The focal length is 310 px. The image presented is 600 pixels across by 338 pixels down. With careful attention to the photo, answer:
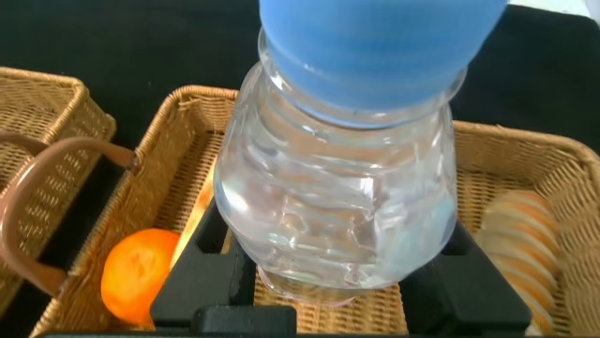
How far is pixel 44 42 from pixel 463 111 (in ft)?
2.00

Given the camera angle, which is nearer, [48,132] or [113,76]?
[48,132]

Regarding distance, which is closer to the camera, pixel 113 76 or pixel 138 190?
pixel 138 190

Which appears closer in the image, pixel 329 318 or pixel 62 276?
pixel 62 276

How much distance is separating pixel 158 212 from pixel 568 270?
0.38 metres

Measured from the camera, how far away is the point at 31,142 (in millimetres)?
261

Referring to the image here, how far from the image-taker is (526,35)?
1.427ft

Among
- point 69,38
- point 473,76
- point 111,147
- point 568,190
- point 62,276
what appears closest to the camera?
point 62,276

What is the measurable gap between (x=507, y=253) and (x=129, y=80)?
1.557 feet

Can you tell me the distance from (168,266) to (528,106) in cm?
43.2

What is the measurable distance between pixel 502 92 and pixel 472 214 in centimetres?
18.5

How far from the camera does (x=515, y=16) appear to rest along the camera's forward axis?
0.46 m

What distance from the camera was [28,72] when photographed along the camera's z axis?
34.0 centimetres

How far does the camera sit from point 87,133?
337 mm

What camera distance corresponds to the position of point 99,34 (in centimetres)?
46.8

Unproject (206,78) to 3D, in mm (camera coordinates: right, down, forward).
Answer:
(-124, -127, 413)

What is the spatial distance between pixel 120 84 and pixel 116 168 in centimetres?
14.0

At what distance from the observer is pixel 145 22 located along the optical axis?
47.9 centimetres

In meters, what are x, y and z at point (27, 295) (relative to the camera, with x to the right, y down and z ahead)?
(-0.251, 0.114, 0.280)

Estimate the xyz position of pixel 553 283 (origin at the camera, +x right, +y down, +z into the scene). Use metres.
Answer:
(0.192, 0.083, 0.226)

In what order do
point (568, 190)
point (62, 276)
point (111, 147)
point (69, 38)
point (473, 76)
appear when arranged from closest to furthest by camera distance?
point (62, 276), point (111, 147), point (568, 190), point (473, 76), point (69, 38)

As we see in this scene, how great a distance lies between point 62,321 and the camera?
21.3 cm

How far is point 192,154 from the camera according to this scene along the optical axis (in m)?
0.35
